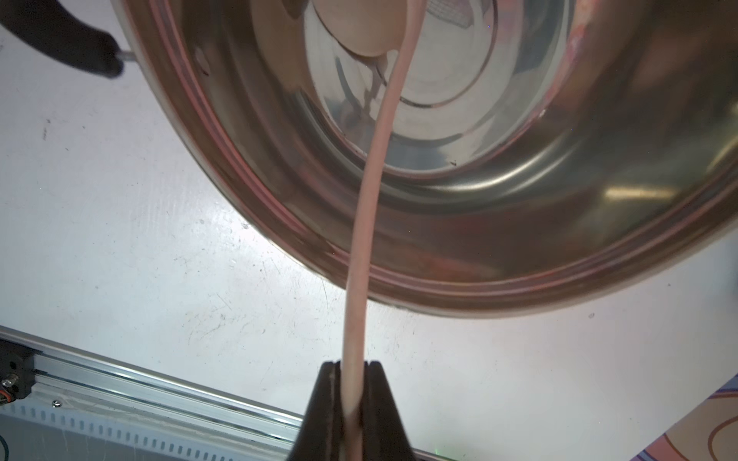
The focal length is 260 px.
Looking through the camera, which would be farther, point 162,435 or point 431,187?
point 162,435

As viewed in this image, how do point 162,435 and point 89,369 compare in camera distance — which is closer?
point 89,369

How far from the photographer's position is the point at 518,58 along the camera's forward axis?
7.24 inches

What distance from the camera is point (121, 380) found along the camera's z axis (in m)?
0.298

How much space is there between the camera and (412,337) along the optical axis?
27.6 centimetres

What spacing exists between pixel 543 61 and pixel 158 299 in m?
0.384

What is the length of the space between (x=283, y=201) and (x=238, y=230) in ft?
0.467

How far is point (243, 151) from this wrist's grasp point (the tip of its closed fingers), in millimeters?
96

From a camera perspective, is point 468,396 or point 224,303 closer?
point 224,303

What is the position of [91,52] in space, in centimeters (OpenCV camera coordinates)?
(-8.7, -5.4, 8.4)

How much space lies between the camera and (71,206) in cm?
22.6

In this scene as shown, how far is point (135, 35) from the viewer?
0.084m

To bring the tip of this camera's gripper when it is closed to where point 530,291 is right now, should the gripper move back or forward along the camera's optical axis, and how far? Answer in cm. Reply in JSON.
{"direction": "forward", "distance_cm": 2.5}

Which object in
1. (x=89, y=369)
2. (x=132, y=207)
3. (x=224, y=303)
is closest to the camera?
(x=132, y=207)

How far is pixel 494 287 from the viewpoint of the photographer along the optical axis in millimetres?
123

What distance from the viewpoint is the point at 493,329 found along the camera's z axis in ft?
0.893

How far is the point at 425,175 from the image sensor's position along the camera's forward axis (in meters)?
0.211

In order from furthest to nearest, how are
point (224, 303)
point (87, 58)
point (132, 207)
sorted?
point (224, 303)
point (132, 207)
point (87, 58)

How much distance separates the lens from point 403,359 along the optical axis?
0.286 meters

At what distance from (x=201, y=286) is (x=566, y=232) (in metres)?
0.292

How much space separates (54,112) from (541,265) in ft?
1.138

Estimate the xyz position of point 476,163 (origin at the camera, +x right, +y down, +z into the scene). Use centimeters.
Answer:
(9.7, -5.0, 20.8)

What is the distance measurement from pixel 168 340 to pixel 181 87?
278 millimetres

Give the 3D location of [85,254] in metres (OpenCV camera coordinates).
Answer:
(-0.253, 0.021, 0.242)

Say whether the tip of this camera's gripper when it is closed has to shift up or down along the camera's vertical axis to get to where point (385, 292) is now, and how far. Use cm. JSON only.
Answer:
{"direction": "up", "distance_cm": 2.5}

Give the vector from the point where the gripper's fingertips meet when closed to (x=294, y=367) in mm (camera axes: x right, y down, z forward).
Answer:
(-70, 93, 195)

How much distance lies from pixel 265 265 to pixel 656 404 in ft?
1.577
